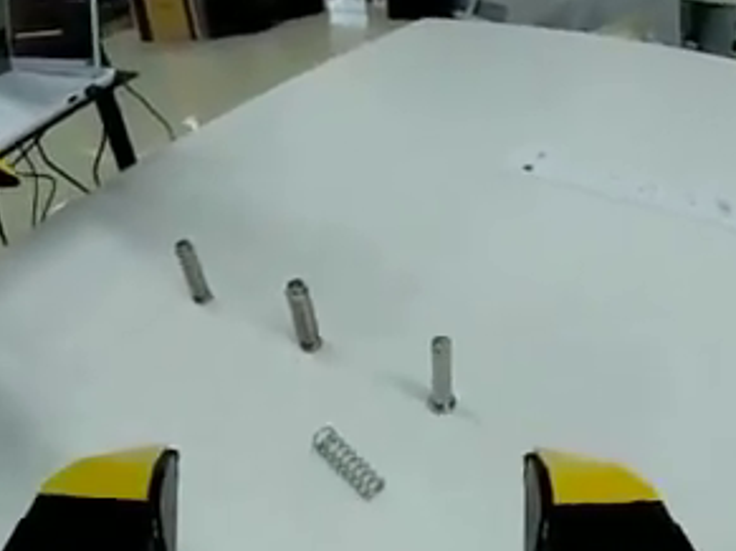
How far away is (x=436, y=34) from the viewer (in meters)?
1.028

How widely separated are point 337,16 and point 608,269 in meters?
5.018

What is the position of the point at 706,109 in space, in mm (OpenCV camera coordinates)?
(485, -221, 624)

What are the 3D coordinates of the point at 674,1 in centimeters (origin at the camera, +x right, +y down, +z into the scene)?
(77.1, -65.2, 103.8)

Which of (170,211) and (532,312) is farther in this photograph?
(170,211)

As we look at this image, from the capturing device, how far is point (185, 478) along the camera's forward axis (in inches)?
11.96

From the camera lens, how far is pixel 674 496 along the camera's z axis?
250 mm

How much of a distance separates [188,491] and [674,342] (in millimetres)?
338

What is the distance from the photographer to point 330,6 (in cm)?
501.4

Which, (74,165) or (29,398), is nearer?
(29,398)

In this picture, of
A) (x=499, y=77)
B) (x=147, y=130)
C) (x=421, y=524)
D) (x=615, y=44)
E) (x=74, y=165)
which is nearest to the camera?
(x=421, y=524)

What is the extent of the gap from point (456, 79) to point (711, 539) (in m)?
0.725

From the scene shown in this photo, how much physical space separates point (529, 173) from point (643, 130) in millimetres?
194

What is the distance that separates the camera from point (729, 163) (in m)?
0.510

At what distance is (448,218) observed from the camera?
493 millimetres

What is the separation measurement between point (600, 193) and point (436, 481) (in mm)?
343

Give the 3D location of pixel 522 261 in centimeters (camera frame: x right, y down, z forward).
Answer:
(12.7, -1.0, 43.0)

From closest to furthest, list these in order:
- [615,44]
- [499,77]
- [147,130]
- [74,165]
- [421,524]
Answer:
1. [421,524]
2. [499,77]
3. [615,44]
4. [74,165]
5. [147,130]

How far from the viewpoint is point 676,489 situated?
0.831 feet

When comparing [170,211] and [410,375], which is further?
[170,211]

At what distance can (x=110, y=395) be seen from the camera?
362mm

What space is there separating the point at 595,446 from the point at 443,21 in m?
1.075

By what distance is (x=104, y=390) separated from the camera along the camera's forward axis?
36.6cm
